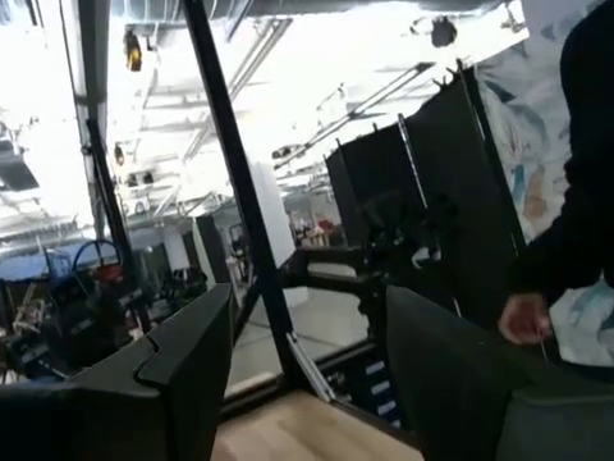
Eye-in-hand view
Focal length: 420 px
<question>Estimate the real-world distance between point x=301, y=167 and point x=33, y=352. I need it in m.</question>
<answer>4.576 metres</answer>
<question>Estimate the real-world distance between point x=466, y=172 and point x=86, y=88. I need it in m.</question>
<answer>2.459 metres</answer>
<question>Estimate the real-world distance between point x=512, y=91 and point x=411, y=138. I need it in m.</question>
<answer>0.925 metres</answer>
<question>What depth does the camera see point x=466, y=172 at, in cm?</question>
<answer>240.5 centimetres</answer>
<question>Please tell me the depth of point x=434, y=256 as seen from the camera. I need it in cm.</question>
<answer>82.9 centimetres</answer>
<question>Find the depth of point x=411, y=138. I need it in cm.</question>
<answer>289.0 centimetres</answer>
